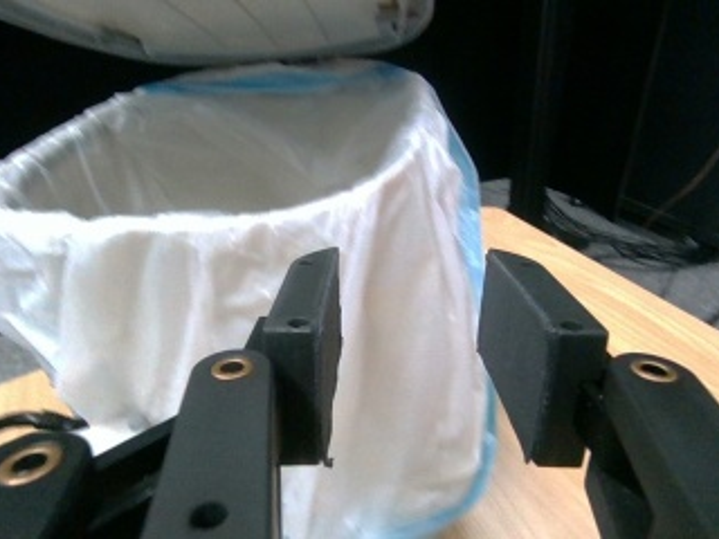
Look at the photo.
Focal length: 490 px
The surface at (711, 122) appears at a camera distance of 3.9 feet.
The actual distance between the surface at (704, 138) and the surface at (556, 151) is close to 1.3 feet.
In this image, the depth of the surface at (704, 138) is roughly 4.0 feet.
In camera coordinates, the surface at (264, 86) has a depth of 1.0 feet.
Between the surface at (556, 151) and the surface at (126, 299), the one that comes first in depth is the surface at (126, 299).
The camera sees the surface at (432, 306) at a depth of 0.7 feet.
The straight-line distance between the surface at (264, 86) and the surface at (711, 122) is 4.4 feet.
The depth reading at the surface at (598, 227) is 5.3 feet.
